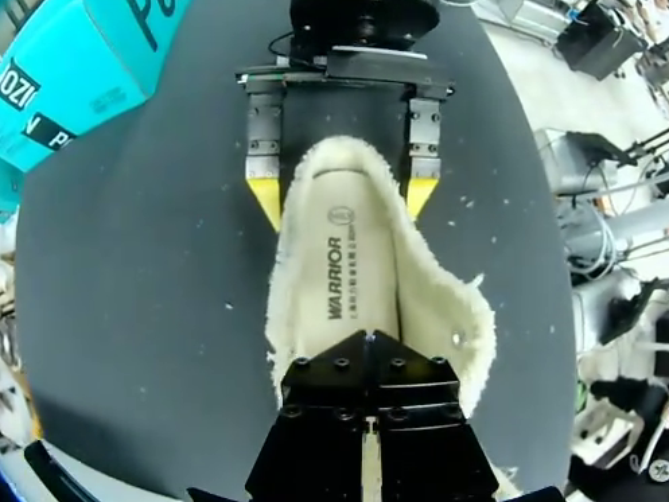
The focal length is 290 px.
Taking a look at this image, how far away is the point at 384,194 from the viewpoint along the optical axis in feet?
0.569

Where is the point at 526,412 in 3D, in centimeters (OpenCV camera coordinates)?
(17.3, 15.8, 19.0)

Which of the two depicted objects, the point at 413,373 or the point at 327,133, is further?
the point at 327,133

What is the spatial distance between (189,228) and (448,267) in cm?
20.5

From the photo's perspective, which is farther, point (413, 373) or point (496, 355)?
point (496, 355)

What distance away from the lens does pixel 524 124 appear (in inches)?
9.18

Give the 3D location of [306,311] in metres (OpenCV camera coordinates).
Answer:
(-0.018, 0.038, 0.178)

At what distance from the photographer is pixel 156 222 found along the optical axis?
20.3cm

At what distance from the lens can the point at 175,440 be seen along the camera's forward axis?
0.581 ft

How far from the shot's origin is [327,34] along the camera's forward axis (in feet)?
0.386

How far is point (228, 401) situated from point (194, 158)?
196 millimetres

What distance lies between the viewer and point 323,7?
0.088 m

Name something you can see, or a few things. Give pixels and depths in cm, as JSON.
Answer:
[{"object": "shoe", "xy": [361, 280], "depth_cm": 18.0}]

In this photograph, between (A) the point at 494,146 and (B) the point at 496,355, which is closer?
(B) the point at 496,355

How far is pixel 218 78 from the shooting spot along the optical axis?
224mm

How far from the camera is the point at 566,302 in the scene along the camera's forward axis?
20.7 centimetres

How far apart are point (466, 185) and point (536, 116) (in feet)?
4.654

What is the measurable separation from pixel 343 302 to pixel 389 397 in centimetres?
10.7
